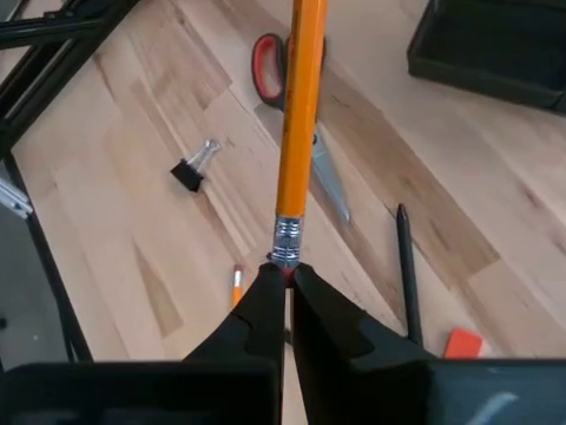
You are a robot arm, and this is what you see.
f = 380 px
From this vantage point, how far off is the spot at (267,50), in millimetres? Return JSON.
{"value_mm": 368}
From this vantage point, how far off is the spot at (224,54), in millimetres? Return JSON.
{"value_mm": 388}
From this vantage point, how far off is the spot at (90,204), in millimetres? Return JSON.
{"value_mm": 441}
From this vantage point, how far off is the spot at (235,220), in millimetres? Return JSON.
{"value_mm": 366}
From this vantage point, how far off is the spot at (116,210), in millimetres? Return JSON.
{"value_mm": 425}
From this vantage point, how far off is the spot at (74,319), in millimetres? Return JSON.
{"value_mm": 434}
